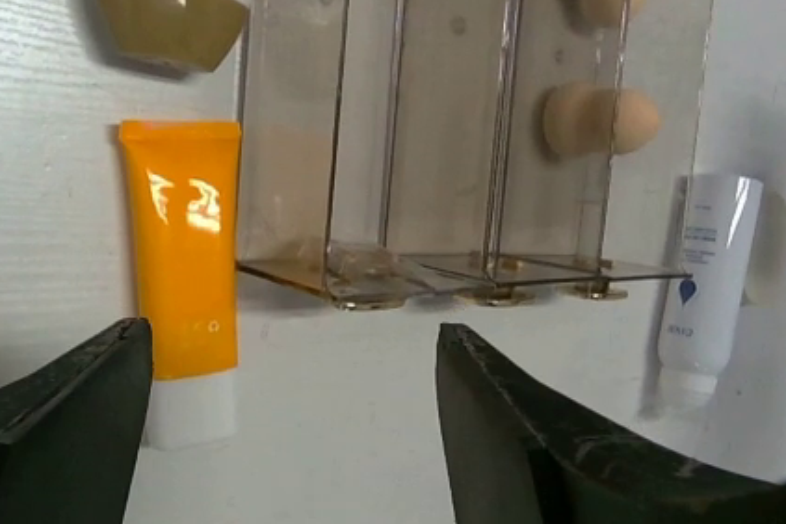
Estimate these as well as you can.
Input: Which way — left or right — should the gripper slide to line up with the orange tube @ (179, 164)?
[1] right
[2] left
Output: 2
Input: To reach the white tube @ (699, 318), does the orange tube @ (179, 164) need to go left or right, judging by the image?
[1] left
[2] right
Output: 2
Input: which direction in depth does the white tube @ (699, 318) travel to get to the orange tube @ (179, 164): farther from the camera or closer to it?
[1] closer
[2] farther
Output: 1
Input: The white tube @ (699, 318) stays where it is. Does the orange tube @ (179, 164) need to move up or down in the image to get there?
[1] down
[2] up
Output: 1
